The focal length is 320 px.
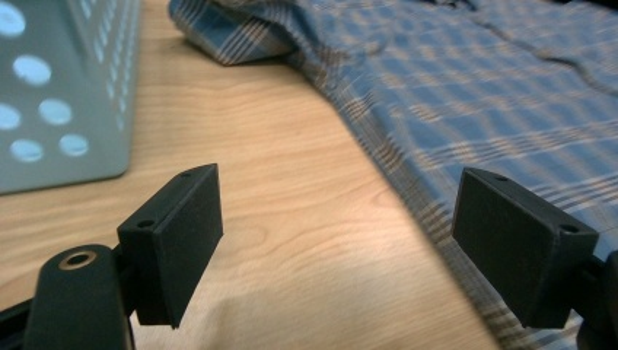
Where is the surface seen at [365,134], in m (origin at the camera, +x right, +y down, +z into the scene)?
(0.033, -0.024, 0.185)

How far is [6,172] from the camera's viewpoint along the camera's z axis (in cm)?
12.3

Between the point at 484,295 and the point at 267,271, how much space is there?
0.269 feet

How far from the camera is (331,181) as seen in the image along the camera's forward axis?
0.520 ft

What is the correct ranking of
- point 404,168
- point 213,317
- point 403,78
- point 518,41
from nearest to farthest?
point 213,317 < point 404,168 < point 403,78 < point 518,41

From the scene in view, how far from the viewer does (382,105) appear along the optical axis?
19.2 centimetres

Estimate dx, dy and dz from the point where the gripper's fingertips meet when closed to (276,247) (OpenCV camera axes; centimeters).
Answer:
(-2.3, 2.1, 1.4)

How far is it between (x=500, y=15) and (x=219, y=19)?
16.12 inches

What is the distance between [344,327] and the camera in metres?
0.108

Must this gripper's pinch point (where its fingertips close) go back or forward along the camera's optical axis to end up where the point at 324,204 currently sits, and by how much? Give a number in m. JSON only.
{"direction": "forward", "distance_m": 0.033}

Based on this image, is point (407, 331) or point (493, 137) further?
point (493, 137)

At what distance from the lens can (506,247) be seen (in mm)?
77

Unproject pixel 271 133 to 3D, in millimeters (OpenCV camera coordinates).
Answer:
(-21, -24, 181)

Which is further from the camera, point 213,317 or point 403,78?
point 403,78

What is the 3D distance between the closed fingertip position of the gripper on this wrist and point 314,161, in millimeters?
57

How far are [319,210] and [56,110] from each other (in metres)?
0.108

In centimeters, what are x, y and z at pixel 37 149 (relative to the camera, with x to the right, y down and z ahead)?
(-10.4, -1.0, 12.0)

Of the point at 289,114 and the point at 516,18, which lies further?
the point at 516,18

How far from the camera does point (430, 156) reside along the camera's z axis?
181 millimetres

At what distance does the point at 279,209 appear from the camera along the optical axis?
0.142 metres

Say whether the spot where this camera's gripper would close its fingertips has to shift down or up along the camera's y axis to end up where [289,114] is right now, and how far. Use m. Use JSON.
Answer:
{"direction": "up", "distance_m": 0.045}

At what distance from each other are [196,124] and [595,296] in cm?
17.6

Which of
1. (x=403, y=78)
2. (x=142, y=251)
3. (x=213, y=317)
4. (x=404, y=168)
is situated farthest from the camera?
(x=403, y=78)

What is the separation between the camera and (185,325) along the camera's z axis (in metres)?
0.102

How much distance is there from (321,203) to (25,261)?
0.113 metres

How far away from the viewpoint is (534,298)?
6.9 centimetres

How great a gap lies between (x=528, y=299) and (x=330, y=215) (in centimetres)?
8.3
